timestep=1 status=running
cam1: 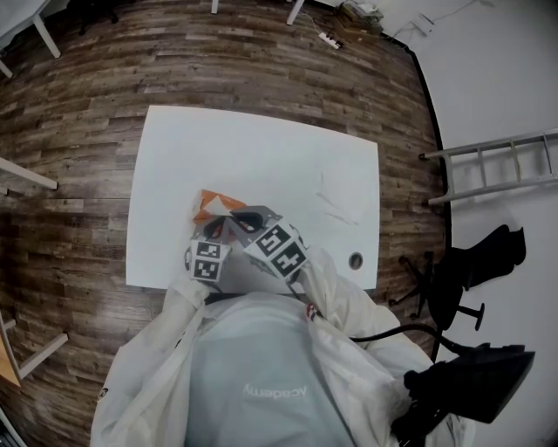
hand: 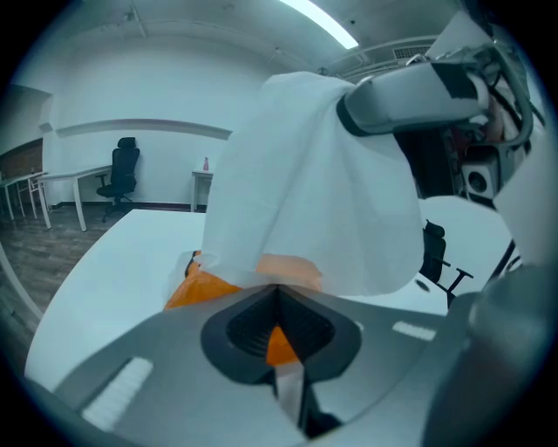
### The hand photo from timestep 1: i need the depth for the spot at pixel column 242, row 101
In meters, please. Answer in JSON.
{"estimate_m": 1.53}

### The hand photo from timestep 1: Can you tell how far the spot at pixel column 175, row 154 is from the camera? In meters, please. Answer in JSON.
{"estimate_m": 1.53}

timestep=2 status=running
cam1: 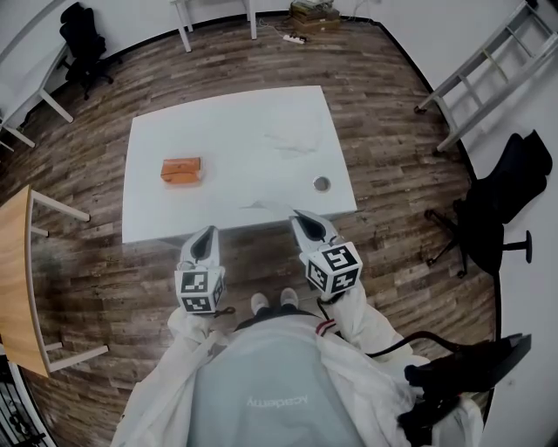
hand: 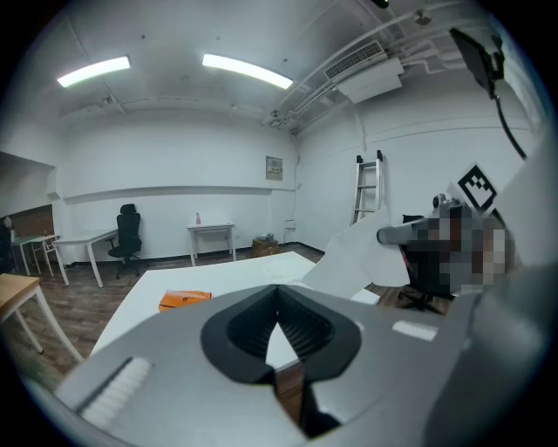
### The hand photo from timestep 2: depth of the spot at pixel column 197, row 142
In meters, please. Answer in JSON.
{"estimate_m": 1.88}

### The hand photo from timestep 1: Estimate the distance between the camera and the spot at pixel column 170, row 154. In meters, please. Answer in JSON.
{"estimate_m": 1.49}

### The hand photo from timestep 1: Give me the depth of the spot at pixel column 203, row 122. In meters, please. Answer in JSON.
{"estimate_m": 1.46}

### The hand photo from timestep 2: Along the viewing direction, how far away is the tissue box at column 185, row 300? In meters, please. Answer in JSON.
{"estimate_m": 0.27}

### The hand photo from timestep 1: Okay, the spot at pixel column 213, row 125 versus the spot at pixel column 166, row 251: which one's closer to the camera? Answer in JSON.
{"estimate": "spot at pixel column 166, row 251"}

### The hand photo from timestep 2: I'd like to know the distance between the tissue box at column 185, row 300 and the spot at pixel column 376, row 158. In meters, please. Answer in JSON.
{"estimate_m": 2.28}

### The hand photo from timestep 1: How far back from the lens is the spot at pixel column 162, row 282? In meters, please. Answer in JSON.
{"estimate_m": 0.13}

